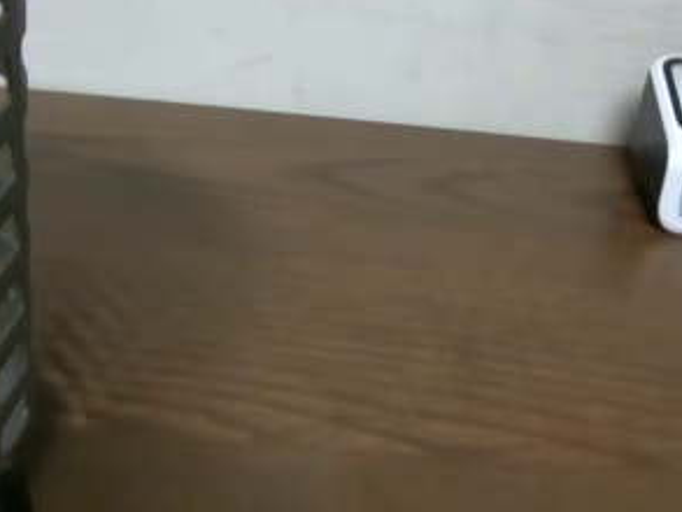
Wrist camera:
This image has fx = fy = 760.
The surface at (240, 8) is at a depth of 575 mm.
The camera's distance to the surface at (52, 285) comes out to 395 mm.
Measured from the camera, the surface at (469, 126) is 614 mm away.
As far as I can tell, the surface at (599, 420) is 338 mm from the camera.
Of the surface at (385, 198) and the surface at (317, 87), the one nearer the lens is the surface at (385, 198).
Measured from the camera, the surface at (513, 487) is 303 mm away.
